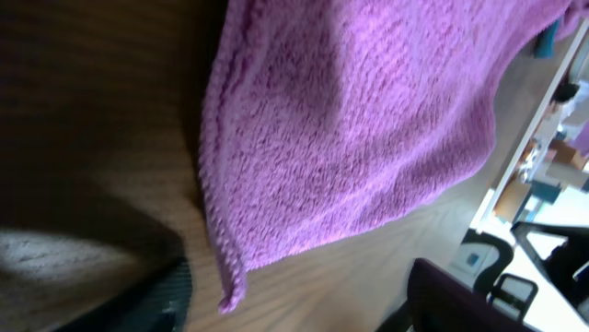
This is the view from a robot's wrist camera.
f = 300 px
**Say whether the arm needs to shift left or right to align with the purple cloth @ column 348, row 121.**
Right

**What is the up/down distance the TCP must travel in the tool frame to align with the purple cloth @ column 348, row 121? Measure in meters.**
0.032 m up

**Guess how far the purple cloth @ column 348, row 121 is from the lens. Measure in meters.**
0.133 m

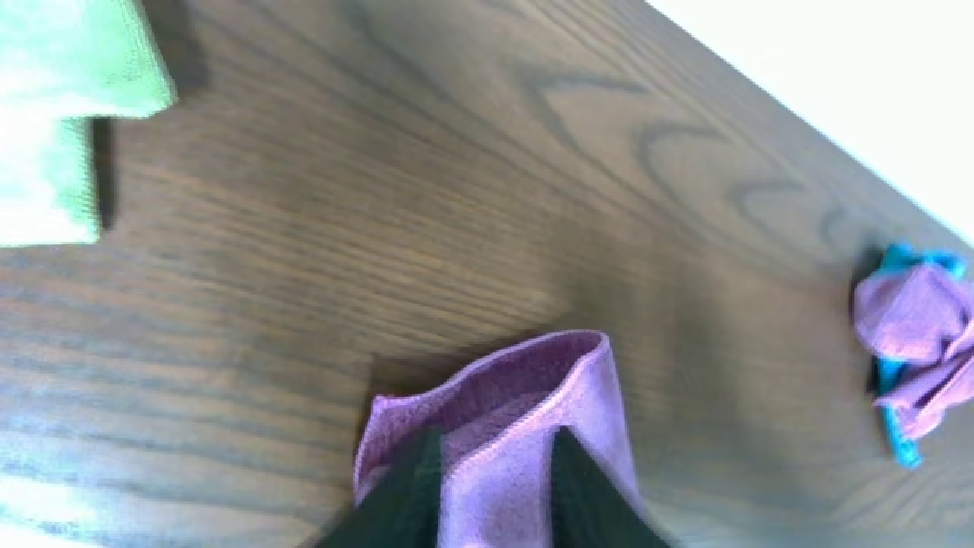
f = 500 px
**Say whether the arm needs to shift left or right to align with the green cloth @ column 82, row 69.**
Left

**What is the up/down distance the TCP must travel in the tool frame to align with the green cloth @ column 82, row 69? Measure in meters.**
0.063 m up

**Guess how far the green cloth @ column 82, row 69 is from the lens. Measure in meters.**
0.144 m

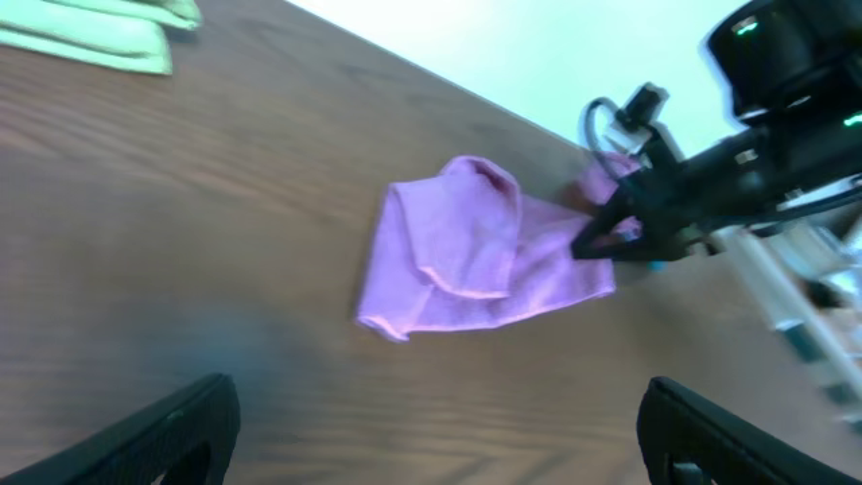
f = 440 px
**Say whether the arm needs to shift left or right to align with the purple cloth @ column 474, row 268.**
Right

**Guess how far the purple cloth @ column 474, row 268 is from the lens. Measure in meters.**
0.380 m

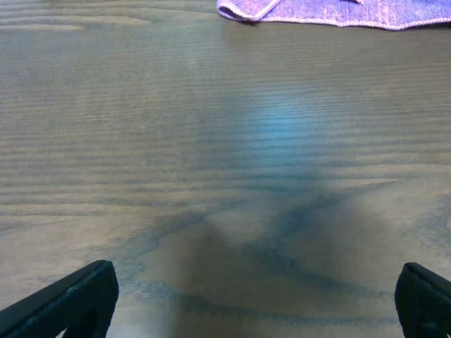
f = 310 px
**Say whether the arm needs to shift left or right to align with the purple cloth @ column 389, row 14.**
Right

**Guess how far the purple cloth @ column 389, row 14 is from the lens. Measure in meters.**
0.283 m

